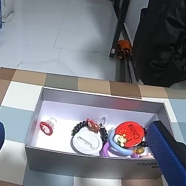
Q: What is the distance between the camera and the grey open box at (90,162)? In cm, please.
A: approx. 20 cm
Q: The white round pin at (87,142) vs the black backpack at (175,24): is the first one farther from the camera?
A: no
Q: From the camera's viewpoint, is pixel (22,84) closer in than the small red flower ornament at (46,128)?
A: no
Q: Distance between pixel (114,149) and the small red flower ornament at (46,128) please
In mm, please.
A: approx. 103 mm
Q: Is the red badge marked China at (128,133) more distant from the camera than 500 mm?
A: no
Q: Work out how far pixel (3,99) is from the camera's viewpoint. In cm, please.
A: approx. 29 cm
